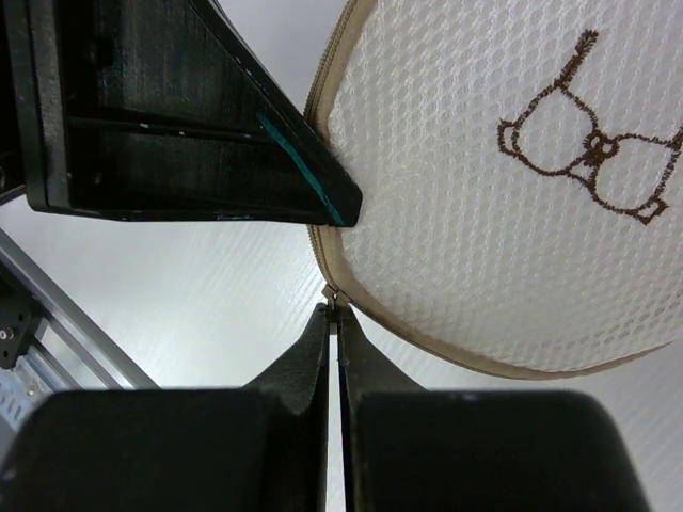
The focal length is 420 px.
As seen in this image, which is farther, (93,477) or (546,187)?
(546,187)

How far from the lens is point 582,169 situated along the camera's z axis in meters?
0.118

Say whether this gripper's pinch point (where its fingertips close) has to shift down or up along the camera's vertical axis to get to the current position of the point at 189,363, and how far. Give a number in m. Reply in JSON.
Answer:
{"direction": "down", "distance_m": 0.054}

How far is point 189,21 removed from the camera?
3.90 inches

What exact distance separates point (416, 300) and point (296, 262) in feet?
0.431

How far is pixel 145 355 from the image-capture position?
31.0 centimetres

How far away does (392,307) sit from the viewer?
141mm

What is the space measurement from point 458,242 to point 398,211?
0.022 m

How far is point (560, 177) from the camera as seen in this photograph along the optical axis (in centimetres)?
12.0

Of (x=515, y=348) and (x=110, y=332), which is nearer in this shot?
(x=515, y=348)

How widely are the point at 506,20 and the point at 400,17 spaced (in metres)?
0.026

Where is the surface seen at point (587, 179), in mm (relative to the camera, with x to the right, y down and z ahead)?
(72, -22, 119)

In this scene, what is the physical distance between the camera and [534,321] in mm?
139

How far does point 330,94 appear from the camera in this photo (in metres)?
0.115

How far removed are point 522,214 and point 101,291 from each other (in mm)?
317

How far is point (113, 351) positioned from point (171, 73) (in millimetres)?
284

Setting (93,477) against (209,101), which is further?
(209,101)

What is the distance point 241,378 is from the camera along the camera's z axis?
27.8 cm

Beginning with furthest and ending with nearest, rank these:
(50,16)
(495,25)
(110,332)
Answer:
(110,332)
(495,25)
(50,16)

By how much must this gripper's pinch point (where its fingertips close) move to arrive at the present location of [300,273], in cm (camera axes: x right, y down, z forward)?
(-2.2, -1.1, 10.9)

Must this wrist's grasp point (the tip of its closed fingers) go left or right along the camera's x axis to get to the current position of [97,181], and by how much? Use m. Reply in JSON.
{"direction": "left", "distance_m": 0.062}

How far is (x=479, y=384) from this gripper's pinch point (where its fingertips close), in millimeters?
114

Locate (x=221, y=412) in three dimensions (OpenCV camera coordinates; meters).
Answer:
(-0.009, 0.012, 0.033)

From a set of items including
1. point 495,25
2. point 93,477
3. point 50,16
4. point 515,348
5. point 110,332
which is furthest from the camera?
point 110,332

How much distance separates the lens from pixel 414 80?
11.2 cm

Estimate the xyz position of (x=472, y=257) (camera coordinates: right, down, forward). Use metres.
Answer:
(0.042, 0.000, 0.132)

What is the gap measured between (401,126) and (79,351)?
33.9 cm
